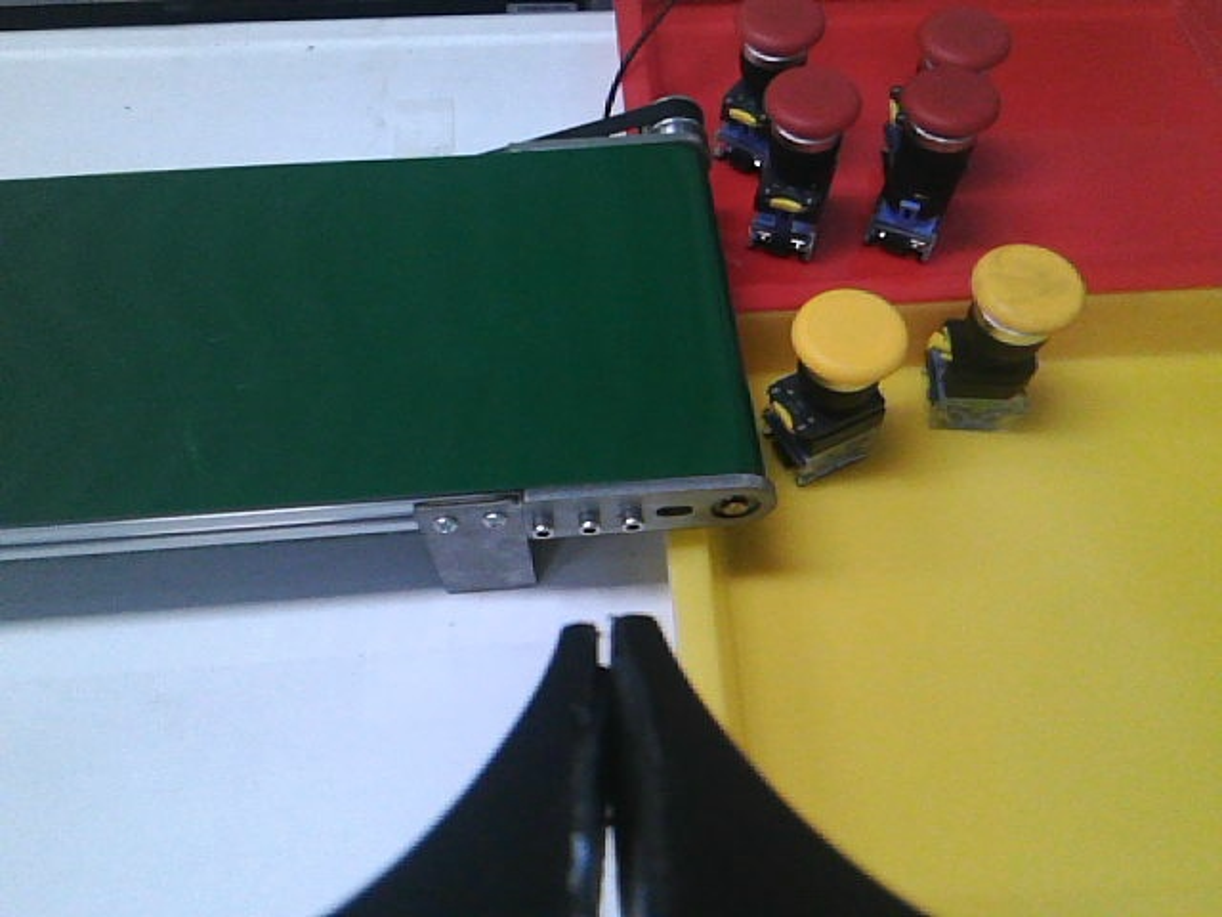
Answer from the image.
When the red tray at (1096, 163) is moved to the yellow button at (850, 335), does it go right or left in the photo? Left
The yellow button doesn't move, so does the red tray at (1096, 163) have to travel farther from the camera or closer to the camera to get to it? Closer
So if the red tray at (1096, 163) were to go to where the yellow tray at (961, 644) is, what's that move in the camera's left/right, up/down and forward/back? 11.1 cm left / 20.5 cm down / 12.3 cm back
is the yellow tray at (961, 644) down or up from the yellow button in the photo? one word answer Down
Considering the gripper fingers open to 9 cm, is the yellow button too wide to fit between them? No
